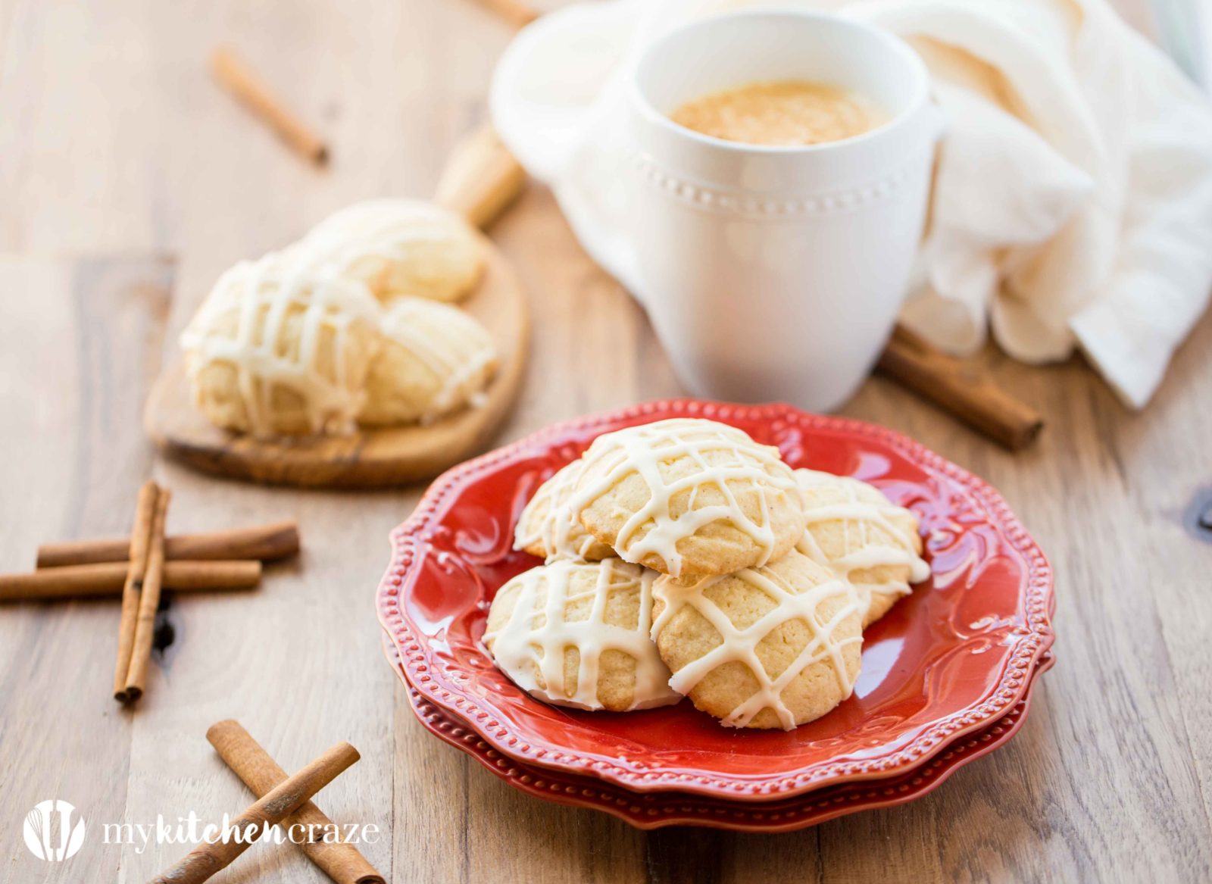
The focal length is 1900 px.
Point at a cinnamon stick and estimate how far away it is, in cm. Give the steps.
Location: (183, 546)
Edge pixels: (38, 555), (297, 538)
Size in pixels = √((297 - 38)² + (555 - 538)²) = 260 px
Physical size ≈ 9.0 cm
Depth = focal length × physical size / size in pixels = 1900 × 9.0 / 260 = 65.8 cm
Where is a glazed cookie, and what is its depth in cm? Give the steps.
Location: (688, 498)
Edge pixels: (579, 482), (801, 513)
Size in pixels = √((801 - 579)² + (513 - 482)²) = 224 px
Physical size ≈ 6.6 cm
Depth = focal length × physical size / size in pixels = 1900 × 6.6 / 224 = 56.0 cm
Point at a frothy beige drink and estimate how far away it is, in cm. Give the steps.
Location: (781, 114)
Edge pixels: (670, 117), (885, 114)
Size in pixels = √((885 - 670)² + (117 - 114)²) = 215 px
Physical size ≈ 7.7 cm
Depth = focal length × physical size / size in pixels = 1900 × 7.7 / 215 = 68.0 cm
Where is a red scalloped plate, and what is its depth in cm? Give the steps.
Location: (684, 744)
Edge pixels: (379, 613), (1052, 633)
Size in pixels = √((1052 - 379)² + (633 - 613)²) = 673 px
Physical size ≈ 20.4 cm
Depth = focal length × physical size / size in pixels = 1900 × 20.4 / 673 = 57.6 cm
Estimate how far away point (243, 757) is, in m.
0.575
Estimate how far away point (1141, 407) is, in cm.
71.4
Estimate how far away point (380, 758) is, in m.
0.583
